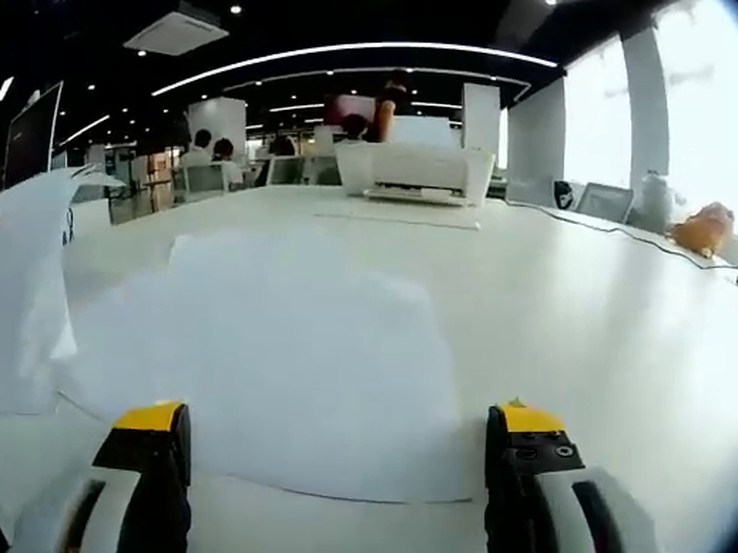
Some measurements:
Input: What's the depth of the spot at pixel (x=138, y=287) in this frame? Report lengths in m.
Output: It's roughly 0.219 m from the lens.
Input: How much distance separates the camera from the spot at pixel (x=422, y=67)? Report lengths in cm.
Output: It's 427.9 cm away.
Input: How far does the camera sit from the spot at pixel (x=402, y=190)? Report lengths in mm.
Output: Depth: 807 mm.
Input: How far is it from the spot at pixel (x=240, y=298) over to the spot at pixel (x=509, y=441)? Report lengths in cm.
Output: Roughly 20.2 cm.
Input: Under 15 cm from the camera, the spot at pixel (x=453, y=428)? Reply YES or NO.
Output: YES.
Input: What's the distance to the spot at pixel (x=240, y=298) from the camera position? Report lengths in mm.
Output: It's 214 mm away.
